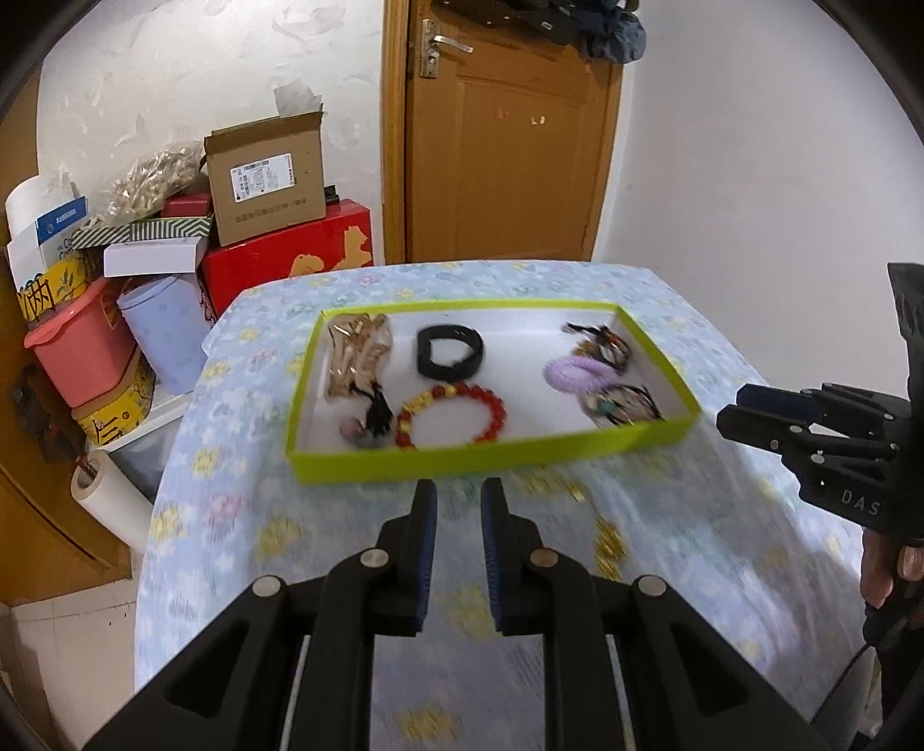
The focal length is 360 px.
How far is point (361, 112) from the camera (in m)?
0.65
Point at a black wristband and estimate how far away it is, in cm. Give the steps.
Position in the image: (428, 368)
Endpoints: (417, 353), (483, 353)
Size in pixels = 483 - 417 = 66 px
True size ≈ 4.9 cm
Distance from the camera = focal length × true size / size in pixels = 360 × 4.9 / 66 = 26.7 cm
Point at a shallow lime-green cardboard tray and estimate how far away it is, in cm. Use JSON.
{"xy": [392, 463], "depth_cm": 18.9}
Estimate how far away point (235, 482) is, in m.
0.19
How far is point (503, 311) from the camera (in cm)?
30.6
